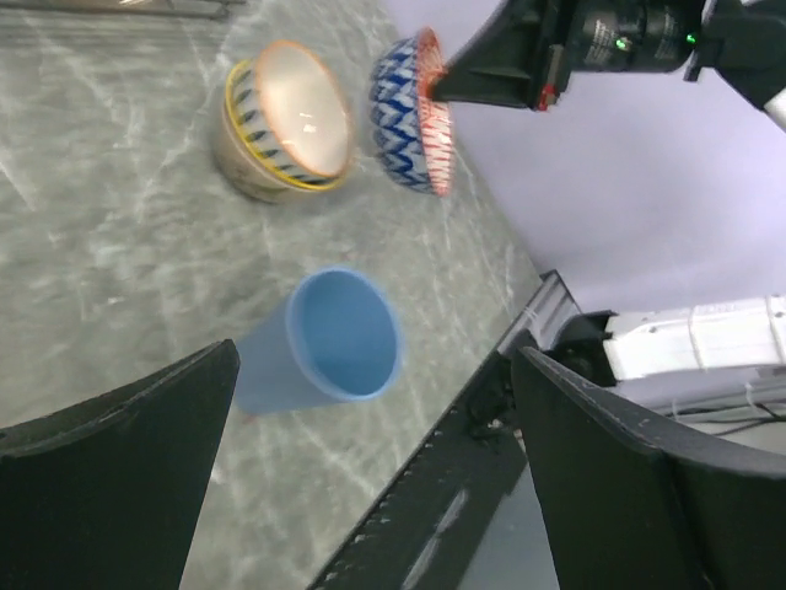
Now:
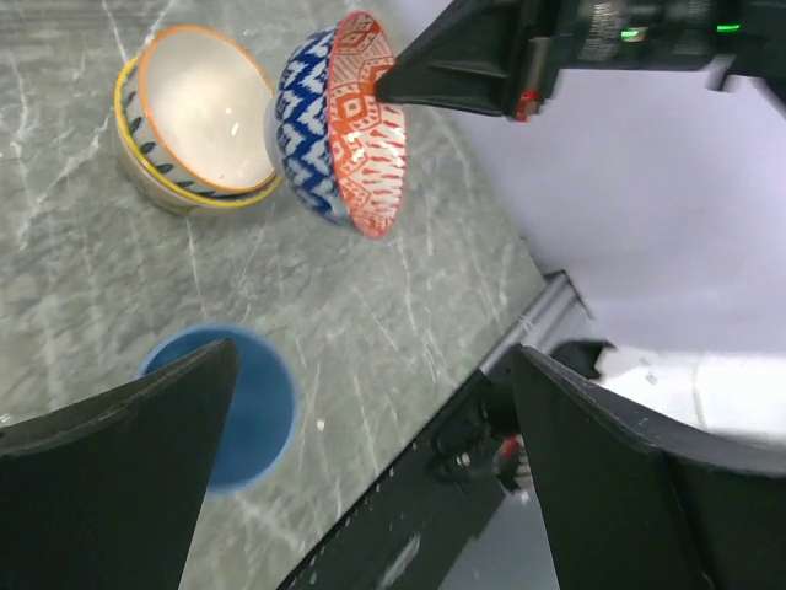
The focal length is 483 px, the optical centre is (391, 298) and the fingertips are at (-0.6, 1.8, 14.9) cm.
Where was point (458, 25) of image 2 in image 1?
[492, 39]
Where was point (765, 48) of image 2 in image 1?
[725, 45]
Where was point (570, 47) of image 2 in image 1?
[578, 52]
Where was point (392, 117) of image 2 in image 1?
[439, 113]
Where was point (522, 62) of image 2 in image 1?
[543, 64]
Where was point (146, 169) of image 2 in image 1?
[250, 154]
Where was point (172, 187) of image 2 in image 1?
[271, 170]
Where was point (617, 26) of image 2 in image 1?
[612, 36]
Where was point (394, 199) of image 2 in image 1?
[445, 175]
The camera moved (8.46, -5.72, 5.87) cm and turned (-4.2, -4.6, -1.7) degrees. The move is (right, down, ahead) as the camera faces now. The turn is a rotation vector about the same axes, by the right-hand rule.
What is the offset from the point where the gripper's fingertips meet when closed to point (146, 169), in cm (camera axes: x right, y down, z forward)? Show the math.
Match in image 1: (250, 154)
Lens distortion: small
Without the rotation = (250, 154) rotated by (4.2, 4.6, 1.7) degrees = (293, 114)
Disparity in x = 293 - 146 = 147 px
Pixels from centre = 293 - 391 = -98 px
Depth = (focal length * move right - pixels from centre * move ahead) / disparity = (483 * 8.46 - (-98) * 5.87) / 147 = (4086.18 - (-575.26)) / 147 = 4661.44 / 147 = 31.7 cm
Right of the camera ~ -16.2 cm
Down from the camera ~ -8.6 cm
From the fingertips = (right, down, depth) - fingertips = (-16.2, -8.6, 31.7) - (-0.6, 1.8, 14.9) = (-15.6, -10.4, 16.8) cm
Between the fingers? no
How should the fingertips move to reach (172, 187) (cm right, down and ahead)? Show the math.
Match in image 1: (271, 170)
Lens distortion: small
Without the rotation = (271, 170) rotated by (4.2, 4.6, 1.7) degrees = (314, 131)
Disparity in x = 314 - 172 = 142 px
Pixels from centre = 314 - 391 = -77 px
Depth = (focal length * move right - pixels from centre * move ahead) / disparity = (483 * 8.46 - (-77) * 5.87) / 142 = (4086.18 - (-451.99)) / 142 = 4538.17 / 142 = 32.0 cm
Right of the camera = (x - centre x) * depth / focal length = (172 - 391) * 32.0 / 483 = -14.5 cm
Down from the camera = (y - centre y) * depth / focal length = (187 - 298) * 32.0 / 483 = -7.4 cm
From the fingertips = (right, down, depth) - fingertips = (-14.5, -7.4, 32.0) - (-0.6, 1.8, 14.9) = (-13.9, -9.2, 17.1) cm
Between the fingers? no
